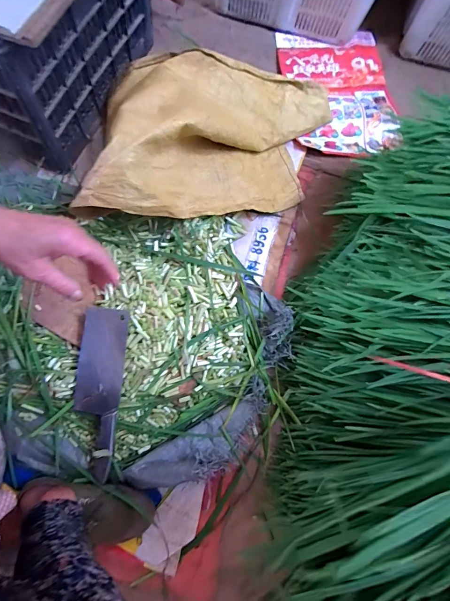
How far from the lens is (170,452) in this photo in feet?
1.819

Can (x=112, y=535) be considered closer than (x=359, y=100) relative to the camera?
Yes

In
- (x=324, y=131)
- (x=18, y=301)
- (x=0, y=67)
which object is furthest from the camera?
(x=324, y=131)

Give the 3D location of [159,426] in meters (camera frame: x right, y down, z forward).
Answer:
(-0.129, 0.234, 0.566)

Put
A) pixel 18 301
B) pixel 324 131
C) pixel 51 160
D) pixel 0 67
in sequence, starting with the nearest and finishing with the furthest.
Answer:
pixel 0 67, pixel 18 301, pixel 51 160, pixel 324 131

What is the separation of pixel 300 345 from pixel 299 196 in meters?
0.345

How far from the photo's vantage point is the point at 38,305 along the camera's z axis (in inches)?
22.72

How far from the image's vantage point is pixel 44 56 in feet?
1.672

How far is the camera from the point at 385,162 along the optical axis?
0.628 m

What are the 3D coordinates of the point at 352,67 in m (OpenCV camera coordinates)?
(0.311, -0.596, 0.870)

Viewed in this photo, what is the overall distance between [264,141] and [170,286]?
1.377ft

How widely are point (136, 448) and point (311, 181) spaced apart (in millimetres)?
708

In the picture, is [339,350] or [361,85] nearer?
[339,350]

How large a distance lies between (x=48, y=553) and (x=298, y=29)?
1.196m

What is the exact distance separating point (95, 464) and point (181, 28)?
3.612 ft

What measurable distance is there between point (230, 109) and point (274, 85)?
0.392ft

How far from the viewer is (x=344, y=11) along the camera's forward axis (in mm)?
823

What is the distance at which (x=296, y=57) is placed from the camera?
34.59 inches

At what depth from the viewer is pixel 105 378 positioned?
544 mm

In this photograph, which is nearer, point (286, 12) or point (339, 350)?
point (339, 350)

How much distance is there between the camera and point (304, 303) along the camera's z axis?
0.635 metres

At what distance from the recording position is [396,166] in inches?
24.09

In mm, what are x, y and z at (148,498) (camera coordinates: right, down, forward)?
(-143, 356, 542)
